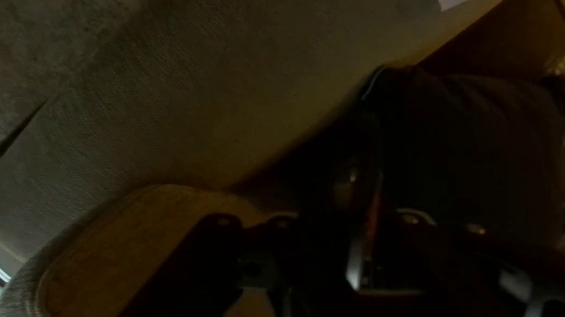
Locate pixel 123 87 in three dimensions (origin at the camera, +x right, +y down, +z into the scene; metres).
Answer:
(-0.184, -0.082, 0.454)

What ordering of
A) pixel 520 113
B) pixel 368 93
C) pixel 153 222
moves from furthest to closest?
pixel 520 113, pixel 368 93, pixel 153 222

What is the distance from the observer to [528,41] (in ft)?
2.13

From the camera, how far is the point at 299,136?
54.8cm

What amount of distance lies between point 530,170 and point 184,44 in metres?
0.48

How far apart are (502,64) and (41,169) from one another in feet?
2.31

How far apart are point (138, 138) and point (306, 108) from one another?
0.20m

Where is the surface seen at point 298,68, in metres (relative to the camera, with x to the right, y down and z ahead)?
(0.018, -0.103, 0.452)

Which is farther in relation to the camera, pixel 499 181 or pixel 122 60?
pixel 499 181

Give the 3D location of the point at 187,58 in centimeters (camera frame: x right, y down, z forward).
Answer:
(-10.6, -11.3, 44.2)

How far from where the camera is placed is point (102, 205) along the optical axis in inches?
18.13

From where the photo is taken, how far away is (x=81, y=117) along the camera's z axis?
0.47m

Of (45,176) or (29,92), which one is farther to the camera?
(29,92)

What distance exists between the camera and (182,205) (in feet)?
1.56

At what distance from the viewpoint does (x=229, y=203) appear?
20.52 inches

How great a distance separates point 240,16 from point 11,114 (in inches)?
16.94

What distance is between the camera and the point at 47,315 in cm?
36.5

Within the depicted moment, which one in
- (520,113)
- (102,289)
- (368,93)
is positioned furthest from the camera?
(520,113)

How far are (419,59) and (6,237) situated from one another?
0.59m

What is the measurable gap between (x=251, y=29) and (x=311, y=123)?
0.15m

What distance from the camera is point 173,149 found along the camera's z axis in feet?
1.57

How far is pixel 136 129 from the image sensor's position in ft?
1.52

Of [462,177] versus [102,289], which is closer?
[102,289]
